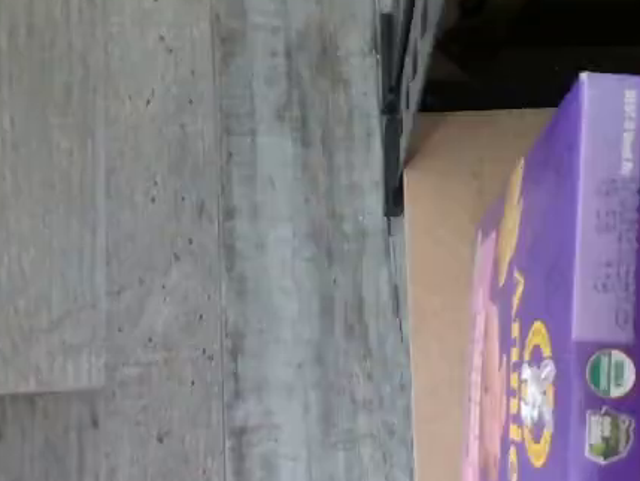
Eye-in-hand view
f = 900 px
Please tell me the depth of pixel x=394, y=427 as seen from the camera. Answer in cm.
44.7 centimetres
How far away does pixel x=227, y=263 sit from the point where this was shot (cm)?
46.2 centimetres
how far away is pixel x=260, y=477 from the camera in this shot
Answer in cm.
44.3 centimetres
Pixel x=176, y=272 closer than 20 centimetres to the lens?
No
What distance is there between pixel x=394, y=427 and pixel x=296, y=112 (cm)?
17.1 centimetres
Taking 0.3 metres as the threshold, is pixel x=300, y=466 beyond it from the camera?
Yes
